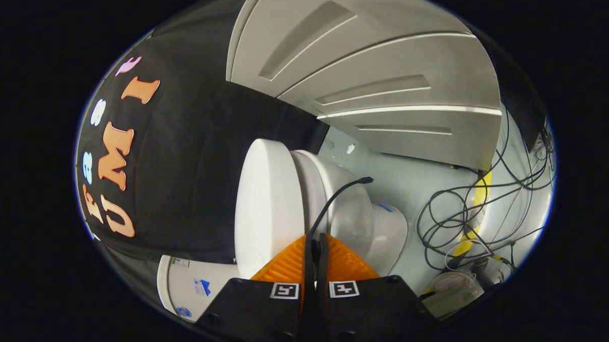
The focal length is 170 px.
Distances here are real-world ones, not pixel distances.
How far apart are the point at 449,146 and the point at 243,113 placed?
88.5 centimetres

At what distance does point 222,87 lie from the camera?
692mm

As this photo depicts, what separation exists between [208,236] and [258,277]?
107.5cm

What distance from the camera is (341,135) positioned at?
806 millimetres

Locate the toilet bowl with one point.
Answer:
(351,207)

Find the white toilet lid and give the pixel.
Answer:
(268,203)

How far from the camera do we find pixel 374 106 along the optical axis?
0.24 meters

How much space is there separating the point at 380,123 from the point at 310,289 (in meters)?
0.32

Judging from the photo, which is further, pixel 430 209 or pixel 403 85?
pixel 430 209

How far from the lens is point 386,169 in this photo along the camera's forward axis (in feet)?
1.79

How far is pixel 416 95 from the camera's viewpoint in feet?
0.49

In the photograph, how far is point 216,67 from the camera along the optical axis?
0.63 metres

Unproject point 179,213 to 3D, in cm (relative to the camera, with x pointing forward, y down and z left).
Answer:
(74.3, 27.9, 74.4)

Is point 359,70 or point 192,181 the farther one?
point 192,181

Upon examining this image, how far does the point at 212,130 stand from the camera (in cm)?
74.3

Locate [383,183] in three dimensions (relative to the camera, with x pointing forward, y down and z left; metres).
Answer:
(0.541, 0.051, -0.281)

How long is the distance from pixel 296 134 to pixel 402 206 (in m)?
0.76

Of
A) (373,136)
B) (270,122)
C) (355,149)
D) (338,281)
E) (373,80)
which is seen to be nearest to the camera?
(338,281)

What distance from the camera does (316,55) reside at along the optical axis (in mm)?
151
